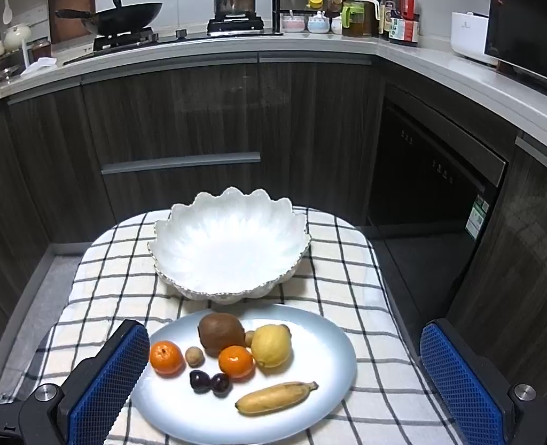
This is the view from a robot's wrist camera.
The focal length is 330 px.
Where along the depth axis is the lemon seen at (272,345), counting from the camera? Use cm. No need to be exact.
About 40cm
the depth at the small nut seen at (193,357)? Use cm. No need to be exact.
About 42cm
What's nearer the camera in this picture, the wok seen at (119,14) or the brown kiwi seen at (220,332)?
The brown kiwi
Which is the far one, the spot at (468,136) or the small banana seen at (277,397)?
The spot at (468,136)
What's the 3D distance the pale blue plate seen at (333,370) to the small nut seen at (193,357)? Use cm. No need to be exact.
About 19cm
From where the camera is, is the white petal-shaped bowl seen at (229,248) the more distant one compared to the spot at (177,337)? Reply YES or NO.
YES
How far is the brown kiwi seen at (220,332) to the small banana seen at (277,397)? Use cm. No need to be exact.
About 12cm
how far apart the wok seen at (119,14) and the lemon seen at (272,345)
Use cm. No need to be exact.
About 117cm
